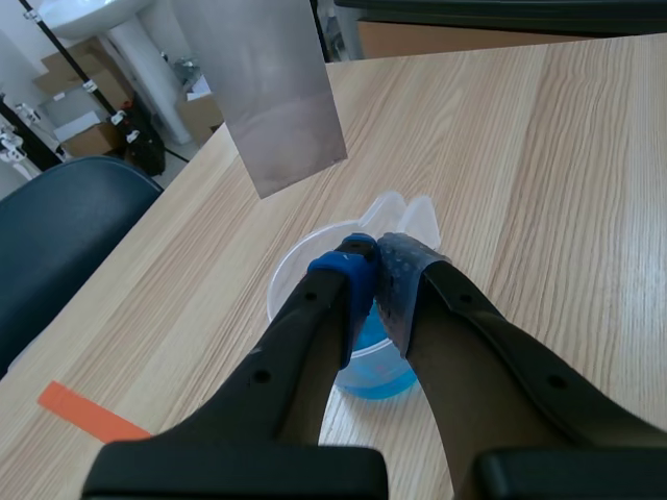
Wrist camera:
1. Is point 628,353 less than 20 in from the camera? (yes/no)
Yes.
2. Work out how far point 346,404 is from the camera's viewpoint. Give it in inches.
Around 10.6 in.
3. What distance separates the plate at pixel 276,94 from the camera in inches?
Around 6.4 in.
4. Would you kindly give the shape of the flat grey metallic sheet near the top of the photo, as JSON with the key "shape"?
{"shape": "rectangle"}
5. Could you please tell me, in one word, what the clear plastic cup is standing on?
Table
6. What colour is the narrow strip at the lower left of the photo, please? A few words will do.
Orange-red
